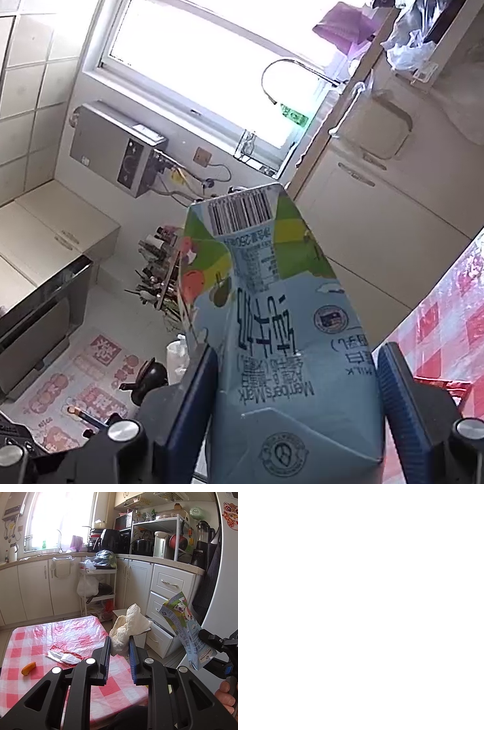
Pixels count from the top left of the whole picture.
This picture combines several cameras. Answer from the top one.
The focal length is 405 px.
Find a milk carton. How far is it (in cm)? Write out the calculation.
Position in the image: (279, 347)
Endpoints: (219, 363), (368, 343)
Span in the image = sqrt((368 - 219)^2 + (363 - 343)^2) = 150 px
Physical span ≈ 4.2 cm
Depth = focal length * physical span / span in the image = 405 * 4.2 / 150 = 11.3 cm
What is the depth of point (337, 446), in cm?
8.8
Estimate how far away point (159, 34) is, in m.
1.872
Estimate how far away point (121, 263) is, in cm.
239.7
